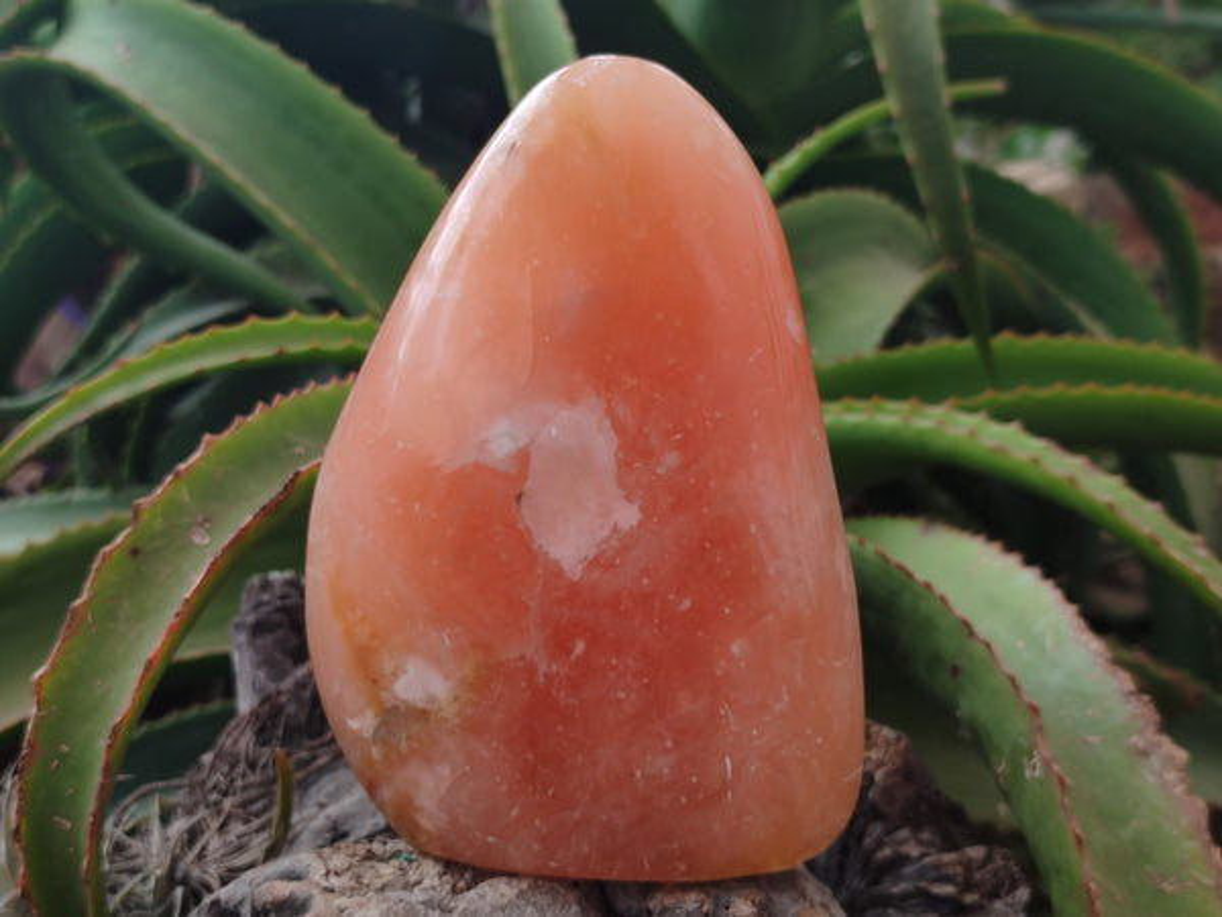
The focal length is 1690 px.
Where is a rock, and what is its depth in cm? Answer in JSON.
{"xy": [593, 516], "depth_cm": 24.6}
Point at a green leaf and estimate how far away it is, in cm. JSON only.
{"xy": [1035, 243], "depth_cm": 50.3}
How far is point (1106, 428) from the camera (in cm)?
36.9
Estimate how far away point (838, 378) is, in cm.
37.8
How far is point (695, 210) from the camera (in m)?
0.256
